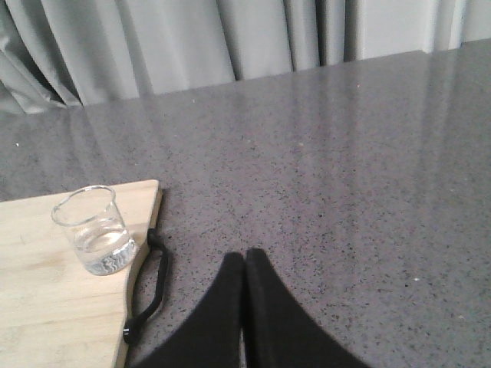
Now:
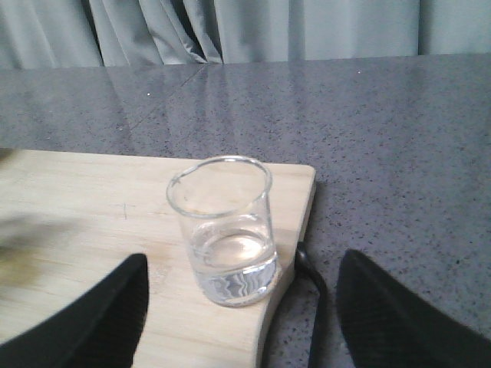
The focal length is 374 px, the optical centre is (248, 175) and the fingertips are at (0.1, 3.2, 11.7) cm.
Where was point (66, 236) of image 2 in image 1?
out of view
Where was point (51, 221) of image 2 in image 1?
out of view
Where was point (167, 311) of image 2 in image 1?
[69, 288]
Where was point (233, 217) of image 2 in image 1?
[96, 221]
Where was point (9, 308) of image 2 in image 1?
out of view
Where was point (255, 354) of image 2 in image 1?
[125, 292]
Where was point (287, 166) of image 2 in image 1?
[139, 183]
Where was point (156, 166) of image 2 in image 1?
[39, 203]
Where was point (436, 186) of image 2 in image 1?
[236, 176]
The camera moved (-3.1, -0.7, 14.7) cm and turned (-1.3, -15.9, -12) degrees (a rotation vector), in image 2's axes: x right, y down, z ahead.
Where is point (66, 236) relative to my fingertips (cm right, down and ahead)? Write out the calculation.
In image 1: out of view, so can't triangulate
Depth by eye: about 24.6 cm
Right of the camera: about -11.8 cm
Down from the camera: about 3.9 cm
Offset = (right, down, depth) - fingertips = (-11.8, 3.9, 24.6) - (0.1, 3.2, 11.7) = (-11.9, 0.7, 12.9) cm
Between the fingers? no
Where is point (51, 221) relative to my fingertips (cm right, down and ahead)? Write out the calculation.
In image 1: out of view, so can't triangulate
Depth by eye: about 26.2 cm
Right of the camera: about -13.6 cm
Down from the camera: about 3.2 cm
Offset = (right, down, depth) - fingertips = (-13.6, 3.2, 26.2) - (0.1, 3.2, 11.7) = (-13.7, 0.0, 14.5) cm
Between the fingers? no
